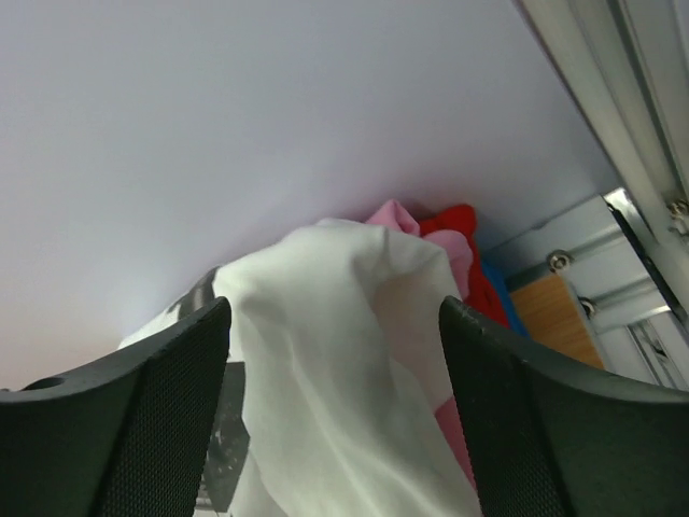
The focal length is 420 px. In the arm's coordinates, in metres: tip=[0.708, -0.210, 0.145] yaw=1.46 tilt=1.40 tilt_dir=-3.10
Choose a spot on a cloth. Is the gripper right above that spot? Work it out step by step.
Cloth: at (336, 336)
Going straight down, the gripper lands at: (336, 313)
Gap right in the image ≈ 0.011 m
Gap up in the image ≈ -0.013 m
Image right, in the arm's axes = (cos(yaw), sin(yaw)) = (cos(1.46), sin(1.46)) = (0.111, 0.994)
Image up, in the arm's axes = (-sin(yaw), cos(yaw)) = (-0.994, 0.111)
Move = gap right × image right + gap up × image up = 0.011 × (0.111, 0.994) + (-0.013) × (-0.994, 0.111) = (0.014, 0.009) m
New position = tip + move = (0.708, -0.210) + (0.014, 0.009) = (0.722, -0.201) m
Length of the move = √(0.014² + 0.009²) = 0.017 m
Lined up (within 0.02 m)? 0.017 < 0.02, so yes
